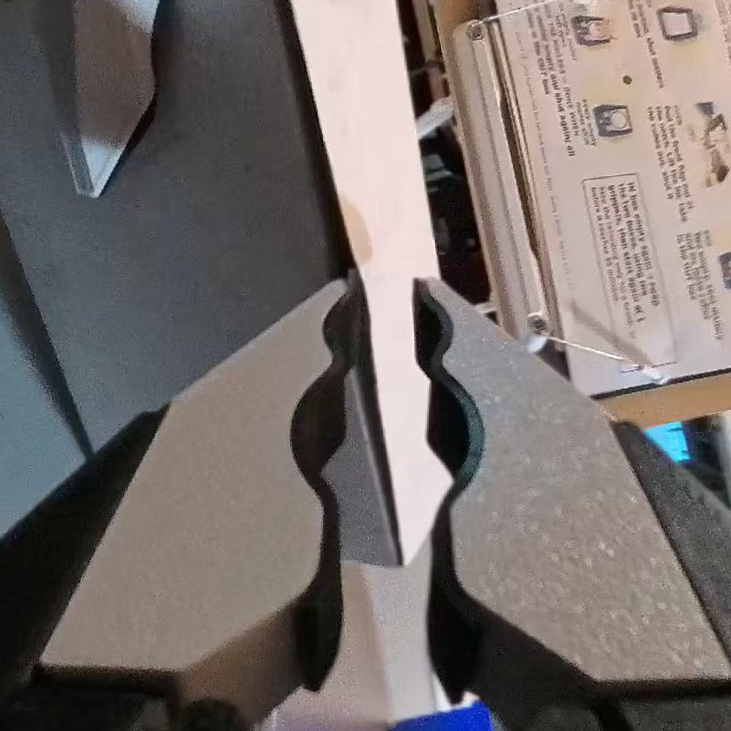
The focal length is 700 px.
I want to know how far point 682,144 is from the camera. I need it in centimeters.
45.9 cm
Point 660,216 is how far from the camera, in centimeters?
45.0 cm
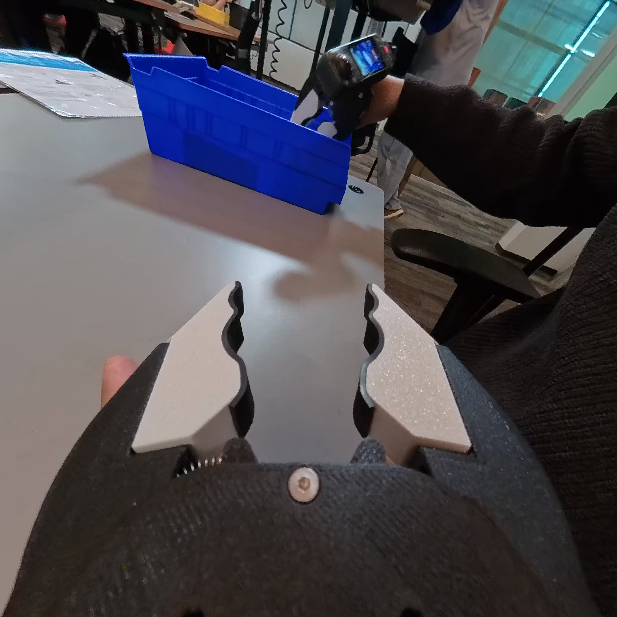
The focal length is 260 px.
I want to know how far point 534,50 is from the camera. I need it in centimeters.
409.0 cm
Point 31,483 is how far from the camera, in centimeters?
12.0 cm
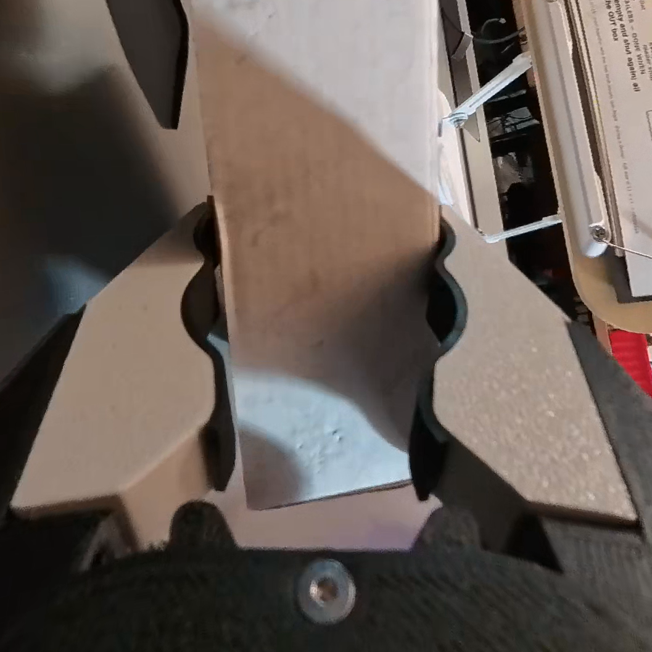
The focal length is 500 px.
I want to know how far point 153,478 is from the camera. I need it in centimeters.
6.9 cm
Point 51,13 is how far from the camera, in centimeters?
15.6 cm
